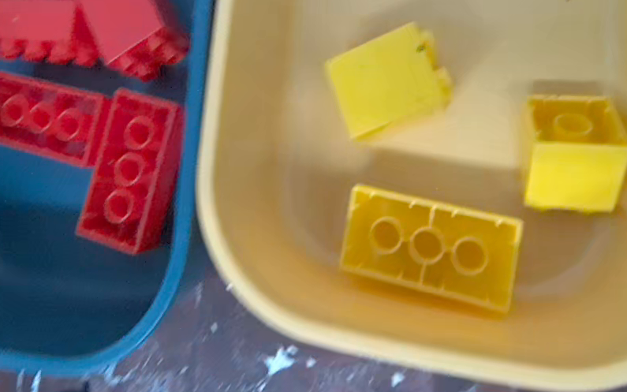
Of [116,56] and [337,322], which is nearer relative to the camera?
[337,322]

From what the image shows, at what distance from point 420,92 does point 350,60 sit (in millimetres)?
30

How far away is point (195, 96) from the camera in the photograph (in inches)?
7.43

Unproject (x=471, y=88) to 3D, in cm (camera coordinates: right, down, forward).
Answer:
(6.8, -4.5, 23.3)

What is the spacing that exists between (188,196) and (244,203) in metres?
0.028

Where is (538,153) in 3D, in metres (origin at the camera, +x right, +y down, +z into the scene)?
(0.083, -0.016, 0.202)

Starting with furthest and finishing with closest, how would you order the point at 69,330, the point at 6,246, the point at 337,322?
the point at 6,246
the point at 69,330
the point at 337,322

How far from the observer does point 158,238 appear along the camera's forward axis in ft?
0.822

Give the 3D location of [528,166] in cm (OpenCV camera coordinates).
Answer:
(8.2, -1.2, 21.0)

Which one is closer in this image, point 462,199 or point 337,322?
point 337,322

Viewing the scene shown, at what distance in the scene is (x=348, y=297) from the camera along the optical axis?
20.9cm

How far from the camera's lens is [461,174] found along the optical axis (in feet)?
0.769

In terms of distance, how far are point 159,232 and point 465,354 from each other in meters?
0.145

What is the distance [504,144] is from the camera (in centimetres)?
23.1

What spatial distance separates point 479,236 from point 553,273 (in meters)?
0.037

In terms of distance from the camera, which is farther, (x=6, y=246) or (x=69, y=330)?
(x=6, y=246)

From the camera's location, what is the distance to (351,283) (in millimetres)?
225

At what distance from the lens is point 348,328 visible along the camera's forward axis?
18.3 centimetres

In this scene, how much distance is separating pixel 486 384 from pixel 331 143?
0.368ft

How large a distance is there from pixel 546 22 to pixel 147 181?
0.620ft

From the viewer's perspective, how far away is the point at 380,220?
0.220 meters

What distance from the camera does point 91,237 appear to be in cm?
24.1

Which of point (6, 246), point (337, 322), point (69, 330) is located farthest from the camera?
point (6, 246)
